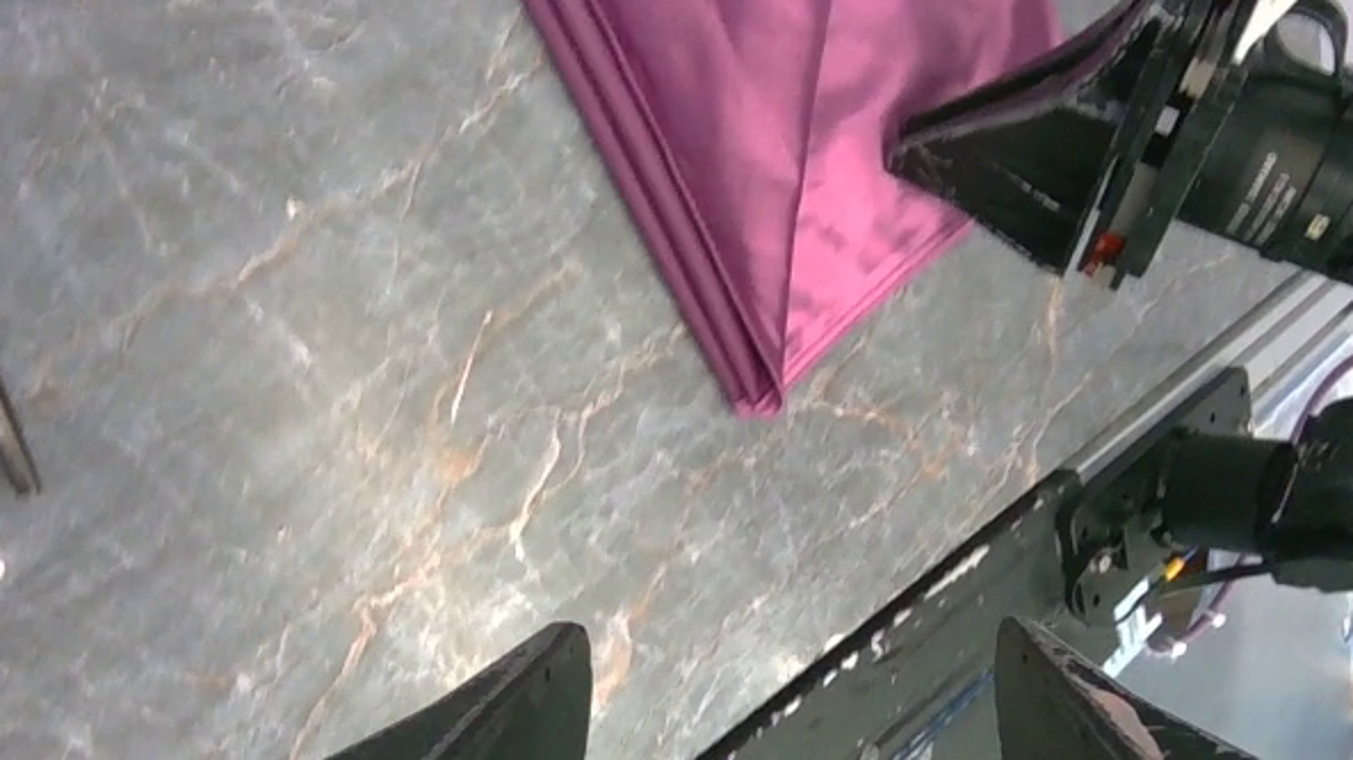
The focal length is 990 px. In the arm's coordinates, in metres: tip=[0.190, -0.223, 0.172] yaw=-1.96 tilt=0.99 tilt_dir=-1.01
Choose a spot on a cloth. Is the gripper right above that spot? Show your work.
Cloth: pixel (747, 69)
Spot straight below the gripper: (397, 523)
Offset right in the image ≈ 0.120 m
Offset up in the image ≈ 0.141 m
Image right, in the arm's axes = (cos(yaw), sin(yaw)) = (cos(-1.96), sin(-1.96)) = (-0.379, -0.925)
Image up, in the arm's axes = (-sin(yaw), cos(yaw)) = (0.925, -0.379)
Move = offset right × image right + offset up × image up = 0.120 × (-0.379, -0.925) + 0.141 × (0.925, -0.379) = (0.085, -0.164) m
New position = tip + move = (0.190, -0.223) + (0.085, -0.164) = (0.275, -0.387) m
Distance to move = √(0.085² + (-0.164)²) = 0.185 m
Lined up (within 0.02 m)? 0.185 ≥ 0.02, so no
